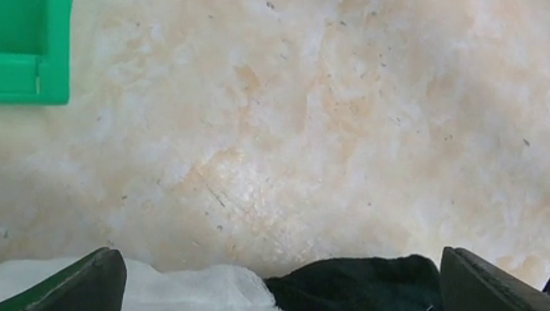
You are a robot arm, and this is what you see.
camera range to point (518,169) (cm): 44.2
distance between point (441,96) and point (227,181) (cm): 18.5
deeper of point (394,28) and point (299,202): point (394,28)
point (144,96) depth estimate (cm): 34.5
